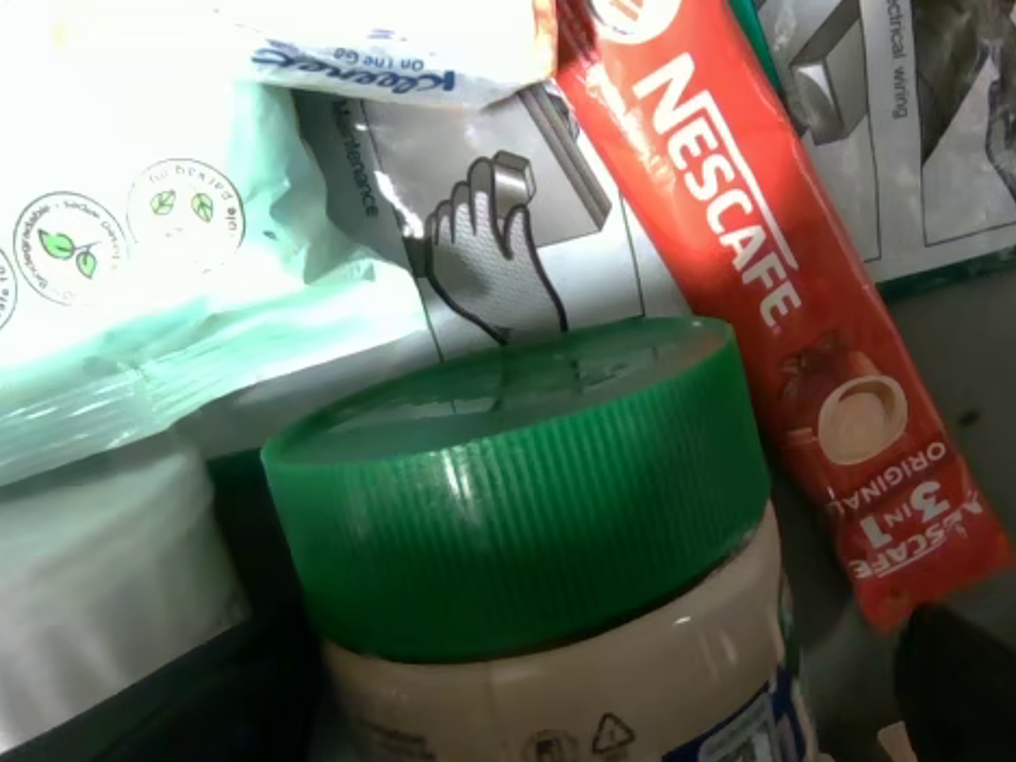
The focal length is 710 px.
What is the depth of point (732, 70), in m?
0.109
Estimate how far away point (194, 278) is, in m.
0.094
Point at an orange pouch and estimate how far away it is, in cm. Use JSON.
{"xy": [682, 118], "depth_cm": 11.1}
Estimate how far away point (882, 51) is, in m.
0.124
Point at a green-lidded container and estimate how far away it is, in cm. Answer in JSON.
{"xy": [524, 489], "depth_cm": 7.0}
